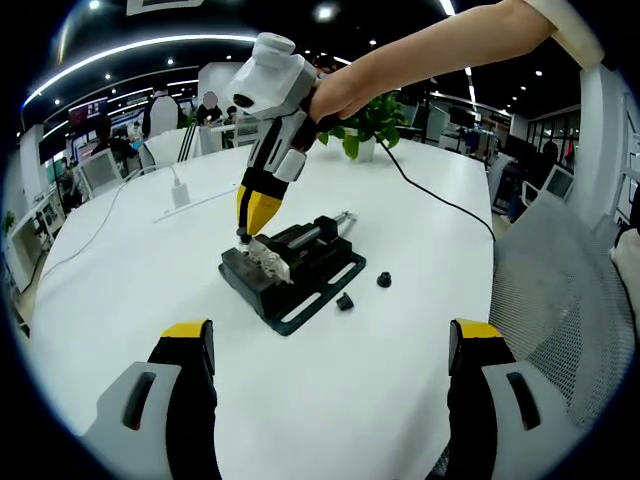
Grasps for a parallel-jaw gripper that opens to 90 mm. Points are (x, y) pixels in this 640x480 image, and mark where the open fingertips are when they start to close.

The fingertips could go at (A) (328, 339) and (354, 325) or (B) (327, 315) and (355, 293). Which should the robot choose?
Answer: B

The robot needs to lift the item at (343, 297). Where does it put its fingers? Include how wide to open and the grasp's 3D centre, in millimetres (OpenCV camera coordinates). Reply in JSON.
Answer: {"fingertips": [[322, 313], [364, 297]], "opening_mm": 52, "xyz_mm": [18, 77, 220]}

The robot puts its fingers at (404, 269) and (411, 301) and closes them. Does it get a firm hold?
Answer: No

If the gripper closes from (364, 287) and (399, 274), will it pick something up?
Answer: Yes

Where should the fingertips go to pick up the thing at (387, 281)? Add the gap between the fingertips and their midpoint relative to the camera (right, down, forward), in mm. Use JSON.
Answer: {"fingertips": [[375, 273], [392, 290]], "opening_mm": 35, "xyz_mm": [70, 59, 253]}

